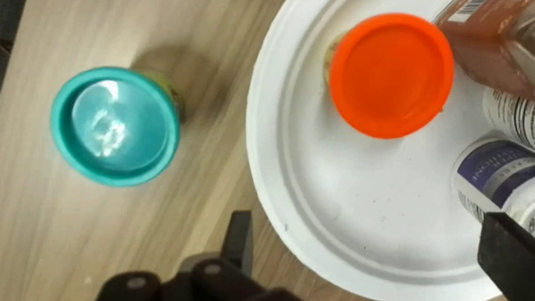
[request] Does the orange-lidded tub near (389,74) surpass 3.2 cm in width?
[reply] Yes
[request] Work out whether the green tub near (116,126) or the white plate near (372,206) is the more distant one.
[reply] The white plate
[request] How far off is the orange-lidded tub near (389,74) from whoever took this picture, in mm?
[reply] 173 mm
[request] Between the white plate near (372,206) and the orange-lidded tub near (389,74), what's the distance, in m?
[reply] 0.102 m
